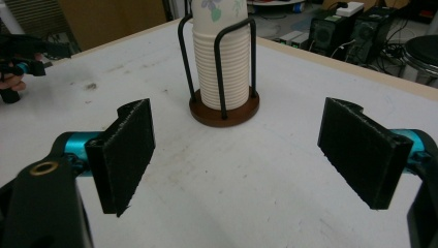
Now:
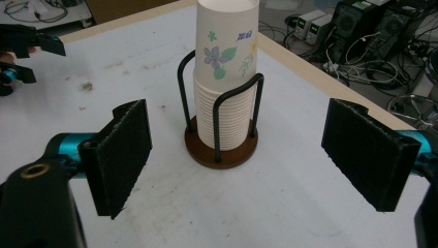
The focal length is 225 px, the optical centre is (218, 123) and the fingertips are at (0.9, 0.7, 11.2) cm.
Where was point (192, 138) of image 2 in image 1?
[197, 106]
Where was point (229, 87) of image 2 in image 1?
[226, 28]
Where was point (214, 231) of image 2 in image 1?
[231, 175]
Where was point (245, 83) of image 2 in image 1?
[239, 22]
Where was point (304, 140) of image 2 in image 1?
[303, 96]
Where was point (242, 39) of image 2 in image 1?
out of view
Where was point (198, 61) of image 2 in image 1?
[196, 8]
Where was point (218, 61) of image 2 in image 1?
[213, 1]
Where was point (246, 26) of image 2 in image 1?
out of view
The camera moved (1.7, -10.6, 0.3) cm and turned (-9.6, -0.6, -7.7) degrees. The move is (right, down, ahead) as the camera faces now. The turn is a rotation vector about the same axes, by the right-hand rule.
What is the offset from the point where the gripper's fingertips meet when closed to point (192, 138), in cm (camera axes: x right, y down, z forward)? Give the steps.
Match in image 1: (197, 106)
Lens distortion: small
Corrected for the turn = (197, 106) rotated by (9.6, 0.6, 7.7) degrees = (204, 65)
Disparity in y = 65 - 138 = -73 px
Pixels from centre = 65 - 123 = -58 px
Depth = (focal length * move down - pixels from centre * move ahead) / disparity = (225 * (-10.6) - (-58) * 0.3) / (-73) = (-2385 - (-17.4)) / (-73) = -2367.6 / (-73) = 32.4 cm
Right of the camera = (x - centre x) * depth / focal length = (192 - 218) * 32.4 / 225 = -3.7 cm
Down from the camera = (y - centre y) * depth / focal length = (138 - 123) * 32.4 / 225 = 2.2 cm
Offset = (right, down, depth) - fingertips = (-3.7, 2.2, 32.4) - (0.9, 0.7, 11.2) = (-4.6, 1.5, 21.2) cm
Between the fingers? no
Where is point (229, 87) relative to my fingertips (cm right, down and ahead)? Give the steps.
Match in image 1: (226, 28)
Lens distortion: small
Corrected for the turn = (226, 28) rotated by (9.6, 0.6, 7.7) degrees = (246, -18)
Disparity in y = -18 - 87 = -105 px
Pixels from centre = -18 - 123 = -141 px
Depth = (focal length * move down - pixels from centre * move ahead) / disparity = (225 * (-10.6) - (-141) * 0.3) / (-105) = (-2385 - (-42.3)) / (-105) = -2342.7 / (-105) = 22.3 cm
Right of the camera = (x - centre x) * depth / focal length = (229 - 218) * 22.3 / 225 = 1.1 cm
Down from the camera = (y - centre y) * depth / focal length = (87 - 123) * 22.3 / 225 = -3.6 cm
Offset = (right, down, depth) - fingertips = (1.1, -3.6, 22.3) - (0.9, 0.7, 11.2) = (0.2, -4.3, 11.1) cm
Between the fingers? no
